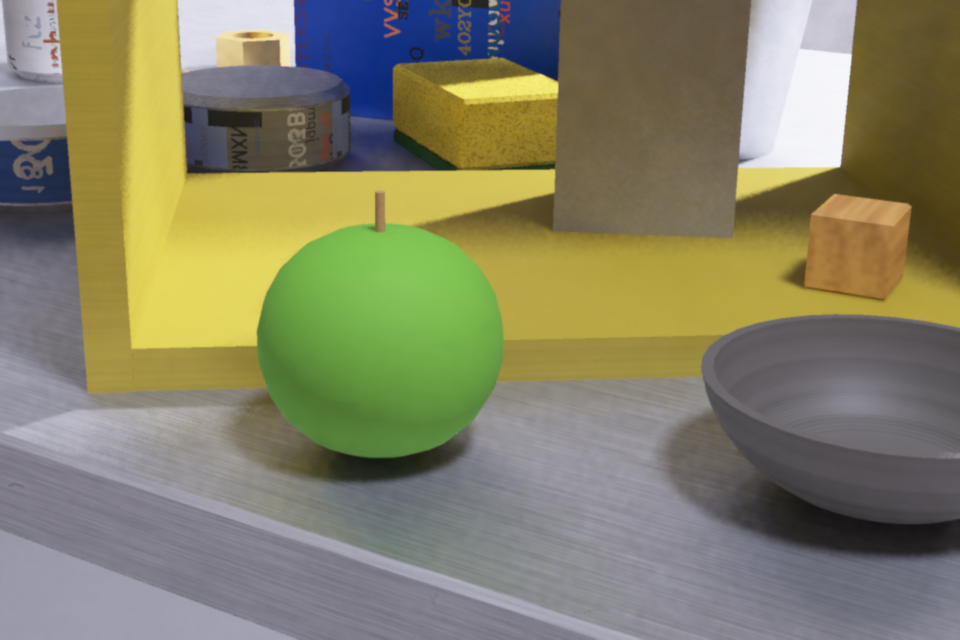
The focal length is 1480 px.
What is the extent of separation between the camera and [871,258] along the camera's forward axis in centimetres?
45.9

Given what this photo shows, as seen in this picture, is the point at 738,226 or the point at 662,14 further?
the point at 738,226

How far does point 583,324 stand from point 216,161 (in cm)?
25.6

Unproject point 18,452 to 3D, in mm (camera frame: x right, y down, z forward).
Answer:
(-120, 34, 386)

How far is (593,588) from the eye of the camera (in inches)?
12.59

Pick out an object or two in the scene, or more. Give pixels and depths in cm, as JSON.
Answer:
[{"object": "bowl", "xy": [850, 402], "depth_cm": 39.6}, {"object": "nut", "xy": [253, 48], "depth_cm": 85.7}]

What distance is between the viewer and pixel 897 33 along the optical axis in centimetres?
56.1

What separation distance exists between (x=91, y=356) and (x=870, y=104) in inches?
13.05

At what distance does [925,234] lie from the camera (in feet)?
1.75

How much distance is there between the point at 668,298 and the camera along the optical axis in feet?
1.51

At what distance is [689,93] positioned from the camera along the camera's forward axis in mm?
508

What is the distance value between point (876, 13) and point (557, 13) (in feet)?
0.56

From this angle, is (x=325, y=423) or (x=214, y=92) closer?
(x=325, y=423)

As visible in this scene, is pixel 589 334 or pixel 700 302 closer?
pixel 589 334

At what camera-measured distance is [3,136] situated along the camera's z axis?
1.876 feet

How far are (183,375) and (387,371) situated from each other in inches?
3.68

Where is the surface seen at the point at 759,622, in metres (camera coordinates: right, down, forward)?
(0.058, 0.063, 0.308)

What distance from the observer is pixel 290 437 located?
39.1 cm
